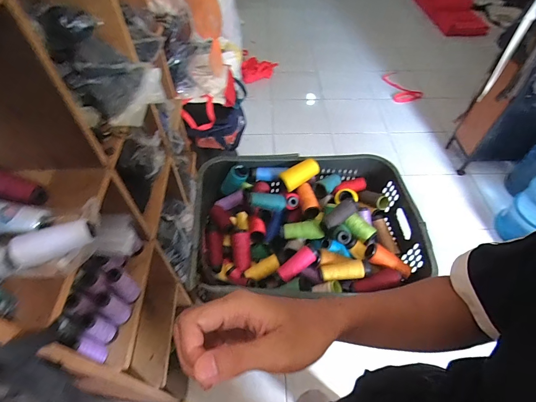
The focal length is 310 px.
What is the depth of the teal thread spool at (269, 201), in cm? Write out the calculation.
Endpoints: (248, 200), (286, 203)
Actual span ≈ 10.1 cm
Span in the image = √((286 - 248)² + (203 - 200)²) = 38 px
Depth = focal length × actual span / span in the image = 310 × 10.1 / 38 = 82.4 cm
